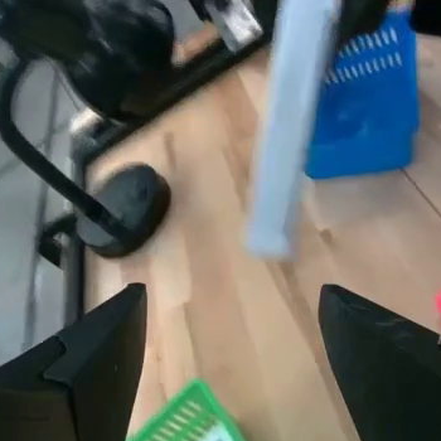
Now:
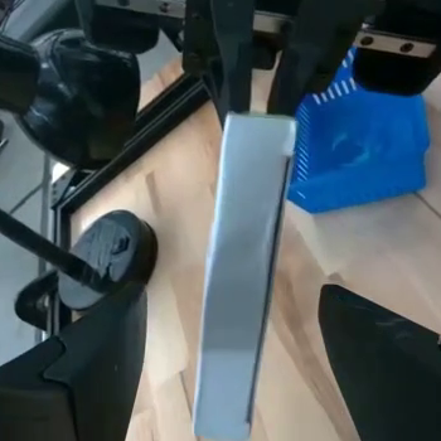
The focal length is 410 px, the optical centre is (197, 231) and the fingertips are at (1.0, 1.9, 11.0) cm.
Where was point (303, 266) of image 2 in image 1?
[300, 223]
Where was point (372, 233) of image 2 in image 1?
[362, 200]
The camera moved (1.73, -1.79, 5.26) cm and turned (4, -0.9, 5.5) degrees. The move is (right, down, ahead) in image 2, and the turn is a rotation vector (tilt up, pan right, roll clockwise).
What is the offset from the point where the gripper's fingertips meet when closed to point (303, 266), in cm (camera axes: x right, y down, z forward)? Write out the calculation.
In image 1: (300, 223)
Lens distortion: small
Without the rotation = (300, 223) rotated by (-4, 0.9, -5.5) degrees = (307, 241)
Parallax in y = 241 - 266 = -25 px
Pixels from centre = 241 - 231 = 10 px
Depth = (focal length · move down - pixels from centre · move ahead) / parallax = (410 · (-1.79) - 10 · 5.26) / (-25) = (-733.9 - 52.6) / (-25) = -786.5 / (-25) = 31.5 cm
Right of the camera = (x - centre x) · depth / focal length = (303 - 197) · 31.5 / 410 = 8.1 cm
Down from the camera = (y - centre y) · depth / focal length = (266 - 231) · 31.5 / 410 = 2.7 cm
Offset = (right, down, depth) - fingertips = (8.1, 2.7, 31.5) - (1.0, 1.9, 11.0) = (7.1, 0.8, 20.5) cm
Between the fingers? no
